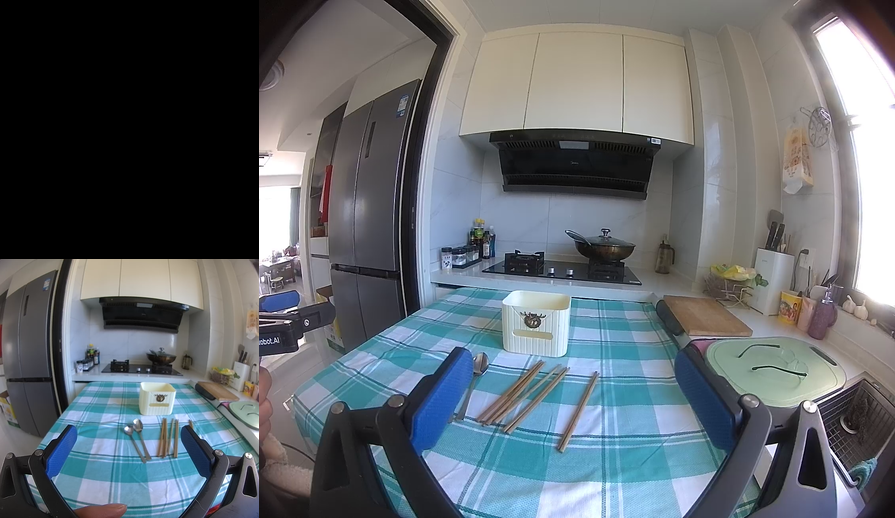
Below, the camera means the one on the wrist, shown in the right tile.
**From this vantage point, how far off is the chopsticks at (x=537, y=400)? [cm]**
Around 40.3 centimetres.

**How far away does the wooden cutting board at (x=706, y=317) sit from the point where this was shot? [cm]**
Around 64.4 centimetres.

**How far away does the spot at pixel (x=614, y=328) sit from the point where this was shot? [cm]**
Around 75.0 centimetres.

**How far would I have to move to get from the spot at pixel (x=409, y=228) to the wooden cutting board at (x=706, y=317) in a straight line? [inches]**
Around 48.2 inches.

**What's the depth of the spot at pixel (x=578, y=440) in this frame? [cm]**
Around 31.8 centimetres.

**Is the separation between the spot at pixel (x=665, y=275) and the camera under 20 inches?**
No.

